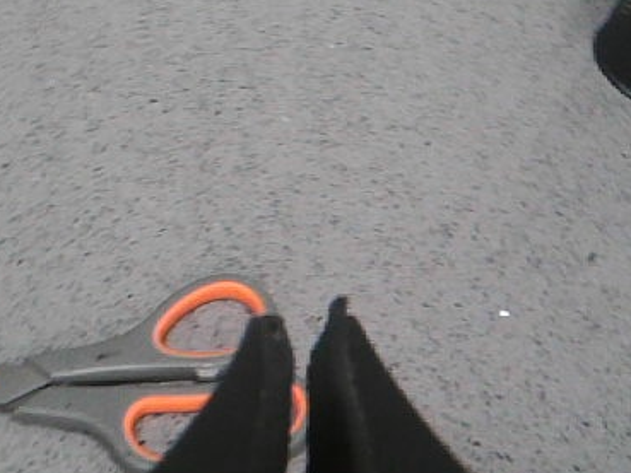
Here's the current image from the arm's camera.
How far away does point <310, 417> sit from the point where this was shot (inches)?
The depth is 4.4 in.
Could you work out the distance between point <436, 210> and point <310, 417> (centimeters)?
Approximately 28.2 cm.
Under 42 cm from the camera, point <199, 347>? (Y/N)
Y.
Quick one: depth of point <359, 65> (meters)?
It's roughly 0.430 m from the lens.
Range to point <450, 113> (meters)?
0.421 m or so.
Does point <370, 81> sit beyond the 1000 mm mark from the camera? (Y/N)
N.
